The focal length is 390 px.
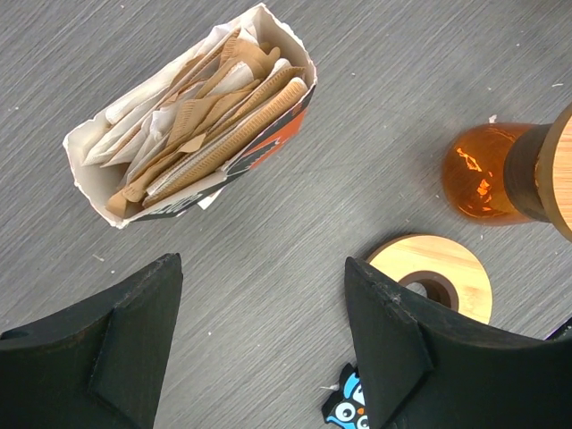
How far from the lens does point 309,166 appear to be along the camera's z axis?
1.122 ft

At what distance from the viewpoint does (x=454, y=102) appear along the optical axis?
0.348 metres

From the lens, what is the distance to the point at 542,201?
0.732ft

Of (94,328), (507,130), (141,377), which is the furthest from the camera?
(507,130)

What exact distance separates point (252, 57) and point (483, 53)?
24.7 centimetres

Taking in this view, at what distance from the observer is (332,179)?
13.56 inches

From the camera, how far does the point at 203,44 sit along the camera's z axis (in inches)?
7.74

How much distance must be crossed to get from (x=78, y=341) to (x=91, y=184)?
0.169 m

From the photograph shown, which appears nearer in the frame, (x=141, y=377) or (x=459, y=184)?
(x=141, y=377)

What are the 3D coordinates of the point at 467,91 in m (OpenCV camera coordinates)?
(0.160, -0.109, 0.348)

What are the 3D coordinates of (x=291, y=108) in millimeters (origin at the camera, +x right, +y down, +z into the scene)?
(3, -56, 205)

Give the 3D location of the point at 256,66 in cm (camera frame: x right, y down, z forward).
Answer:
(-1.6, -8.0, 20.9)

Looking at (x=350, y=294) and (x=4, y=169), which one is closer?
(x=350, y=294)

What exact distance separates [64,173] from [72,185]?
1.2 centimetres

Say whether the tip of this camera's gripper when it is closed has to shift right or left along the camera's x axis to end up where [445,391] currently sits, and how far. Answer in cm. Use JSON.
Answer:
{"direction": "right", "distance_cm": 3.7}

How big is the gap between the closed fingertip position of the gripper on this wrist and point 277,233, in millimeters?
195

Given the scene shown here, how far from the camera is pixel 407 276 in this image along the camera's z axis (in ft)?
1.082

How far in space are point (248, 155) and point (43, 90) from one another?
202mm

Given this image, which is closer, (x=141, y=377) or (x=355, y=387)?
(x=141, y=377)

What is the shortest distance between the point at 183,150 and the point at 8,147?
0.219 m

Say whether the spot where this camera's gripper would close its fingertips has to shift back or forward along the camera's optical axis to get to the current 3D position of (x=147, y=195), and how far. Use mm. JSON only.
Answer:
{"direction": "forward", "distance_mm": 68}

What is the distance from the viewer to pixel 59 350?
0.199ft

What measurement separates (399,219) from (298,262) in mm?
99

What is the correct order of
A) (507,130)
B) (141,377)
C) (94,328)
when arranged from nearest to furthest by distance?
(94,328), (141,377), (507,130)

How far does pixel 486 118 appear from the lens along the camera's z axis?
35.1cm

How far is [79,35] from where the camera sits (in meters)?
0.318

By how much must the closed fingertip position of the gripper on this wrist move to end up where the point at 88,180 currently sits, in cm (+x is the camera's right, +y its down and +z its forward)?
(-10.2, -3.8, 6.4)
